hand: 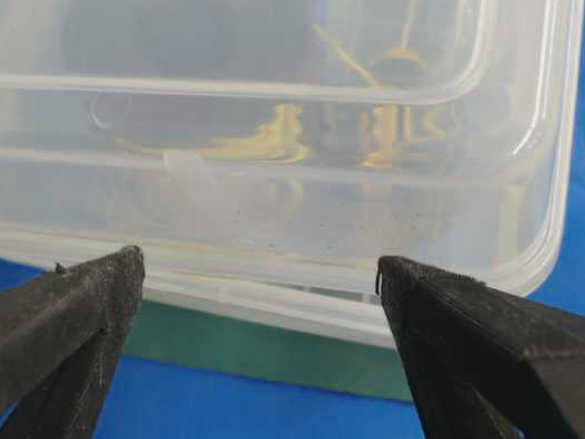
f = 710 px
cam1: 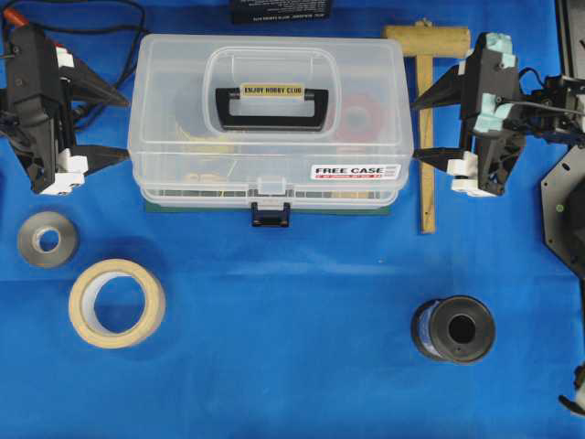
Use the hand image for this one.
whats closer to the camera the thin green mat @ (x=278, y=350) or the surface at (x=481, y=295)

The surface at (x=481, y=295)

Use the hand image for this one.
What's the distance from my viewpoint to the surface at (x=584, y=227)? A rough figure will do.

32 cm

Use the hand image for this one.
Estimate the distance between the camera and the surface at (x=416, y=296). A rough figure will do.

14 cm

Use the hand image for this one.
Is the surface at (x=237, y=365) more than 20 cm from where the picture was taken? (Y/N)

Y

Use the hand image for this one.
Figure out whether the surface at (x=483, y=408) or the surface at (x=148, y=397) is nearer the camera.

The surface at (x=483, y=408)

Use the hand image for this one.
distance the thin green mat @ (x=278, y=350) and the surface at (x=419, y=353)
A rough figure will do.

16 cm

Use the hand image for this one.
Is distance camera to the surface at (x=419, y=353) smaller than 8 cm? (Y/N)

N

